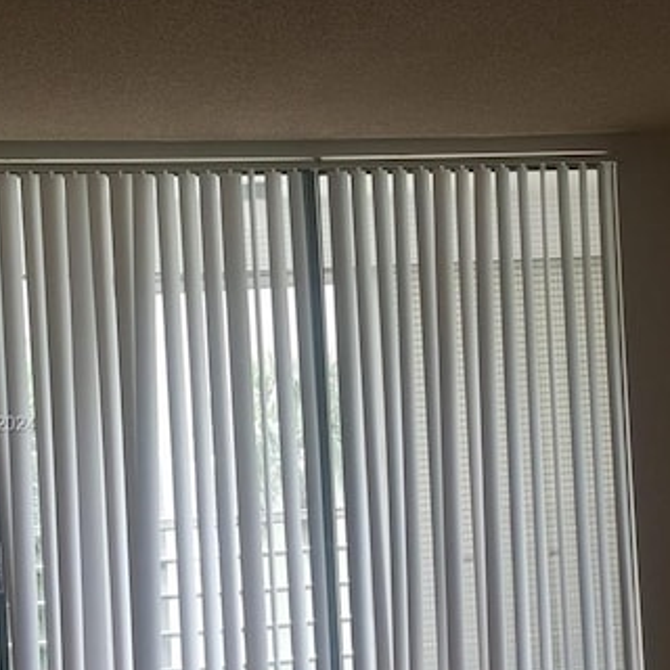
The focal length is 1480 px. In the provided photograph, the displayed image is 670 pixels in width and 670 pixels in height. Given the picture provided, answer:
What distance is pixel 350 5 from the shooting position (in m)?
3.68

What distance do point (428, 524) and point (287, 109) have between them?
159 cm

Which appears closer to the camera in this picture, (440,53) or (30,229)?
(440,53)

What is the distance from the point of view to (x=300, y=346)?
17.7 feet

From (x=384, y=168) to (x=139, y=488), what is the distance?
1456 mm

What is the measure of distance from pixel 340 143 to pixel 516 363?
103 cm

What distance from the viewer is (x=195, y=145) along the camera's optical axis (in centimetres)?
537

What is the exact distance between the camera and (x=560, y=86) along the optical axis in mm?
4740

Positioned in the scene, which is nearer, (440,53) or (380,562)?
(440,53)

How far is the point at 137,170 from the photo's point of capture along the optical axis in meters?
5.35

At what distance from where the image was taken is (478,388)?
5.44 meters

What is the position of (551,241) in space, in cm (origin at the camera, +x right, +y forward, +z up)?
(81, 556, 35)

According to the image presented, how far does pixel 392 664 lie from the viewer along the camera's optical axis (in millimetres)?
5323

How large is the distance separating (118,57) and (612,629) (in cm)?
280

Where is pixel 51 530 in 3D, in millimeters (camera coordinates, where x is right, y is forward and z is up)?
(-985, 5207, -683)

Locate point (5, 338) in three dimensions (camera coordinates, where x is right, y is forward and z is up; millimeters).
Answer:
(-1141, 5251, -14)

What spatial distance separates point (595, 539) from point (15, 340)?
2220mm

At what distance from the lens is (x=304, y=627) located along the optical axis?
5272 mm

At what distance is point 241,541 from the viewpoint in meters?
5.26

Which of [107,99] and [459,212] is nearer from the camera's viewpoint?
[107,99]

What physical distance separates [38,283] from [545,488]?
1967 millimetres
